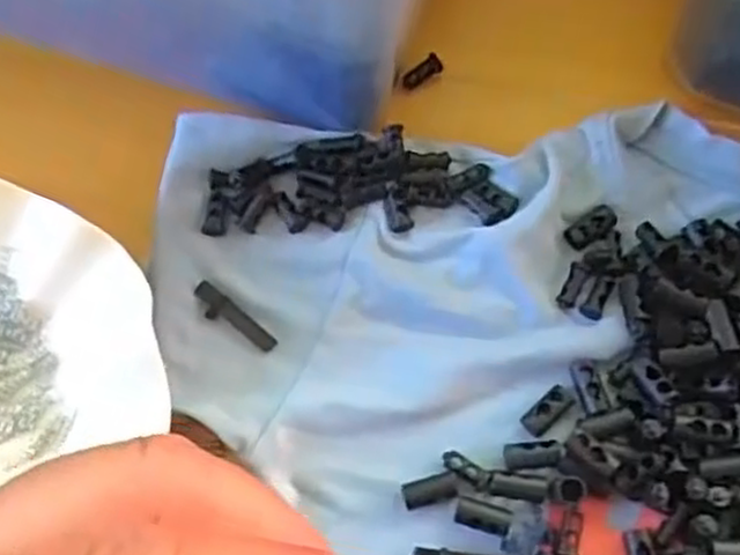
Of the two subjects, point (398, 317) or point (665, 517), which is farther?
point (398, 317)

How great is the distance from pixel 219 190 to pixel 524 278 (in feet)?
0.38

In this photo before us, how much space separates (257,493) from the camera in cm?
13.3

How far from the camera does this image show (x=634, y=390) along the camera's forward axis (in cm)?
28.5

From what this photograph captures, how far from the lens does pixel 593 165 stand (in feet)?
1.03

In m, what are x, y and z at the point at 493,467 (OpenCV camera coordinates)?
(0.041, 0.064, 0.282)

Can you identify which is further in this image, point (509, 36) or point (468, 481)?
point (509, 36)

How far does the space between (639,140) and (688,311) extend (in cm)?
7.2

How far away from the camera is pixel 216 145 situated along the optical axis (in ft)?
1.05

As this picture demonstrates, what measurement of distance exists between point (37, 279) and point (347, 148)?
0.397 ft

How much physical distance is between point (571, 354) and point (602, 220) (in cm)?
5.1

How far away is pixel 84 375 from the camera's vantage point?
29.2 centimetres

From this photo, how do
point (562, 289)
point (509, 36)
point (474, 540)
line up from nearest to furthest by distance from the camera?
point (474, 540)
point (562, 289)
point (509, 36)

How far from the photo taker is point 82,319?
11.51 inches

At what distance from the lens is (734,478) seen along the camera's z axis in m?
0.27

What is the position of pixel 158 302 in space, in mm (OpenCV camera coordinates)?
(-75, 9, 300)

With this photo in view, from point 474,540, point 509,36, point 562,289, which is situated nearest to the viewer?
point 474,540

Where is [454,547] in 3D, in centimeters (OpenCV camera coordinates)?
(2.8, 8.8, 27.3)

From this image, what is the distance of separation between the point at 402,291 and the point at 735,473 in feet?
0.41

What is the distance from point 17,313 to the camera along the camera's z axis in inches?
11.74

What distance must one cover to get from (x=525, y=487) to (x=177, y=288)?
0.14 metres

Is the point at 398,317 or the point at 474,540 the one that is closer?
the point at 474,540

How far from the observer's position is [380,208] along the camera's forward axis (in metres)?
0.31
